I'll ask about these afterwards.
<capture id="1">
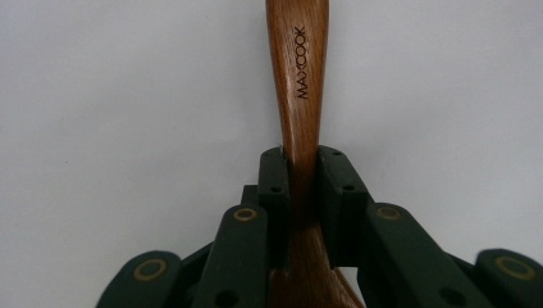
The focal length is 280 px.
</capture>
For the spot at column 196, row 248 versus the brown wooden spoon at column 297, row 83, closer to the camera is the brown wooden spoon at column 297, row 83.
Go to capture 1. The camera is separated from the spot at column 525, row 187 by 12.2cm.
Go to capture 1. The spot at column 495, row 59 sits 12.7cm from the camera.
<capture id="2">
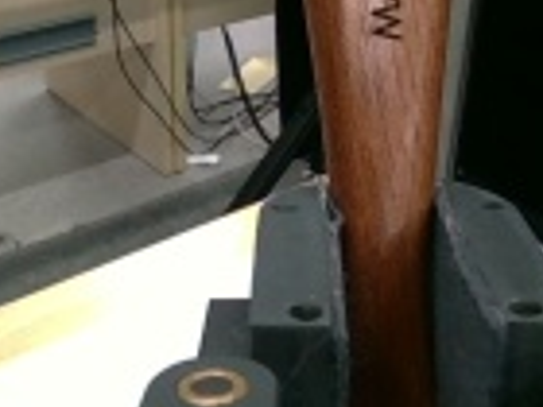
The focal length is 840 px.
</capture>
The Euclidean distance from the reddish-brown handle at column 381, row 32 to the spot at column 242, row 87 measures 196.3cm.
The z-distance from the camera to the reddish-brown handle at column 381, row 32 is 9.1cm.
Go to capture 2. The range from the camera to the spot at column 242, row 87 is 203.4cm.
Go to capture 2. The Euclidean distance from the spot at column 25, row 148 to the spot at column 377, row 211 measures 198.6cm.
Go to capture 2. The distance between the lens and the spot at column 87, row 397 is 49.2cm.
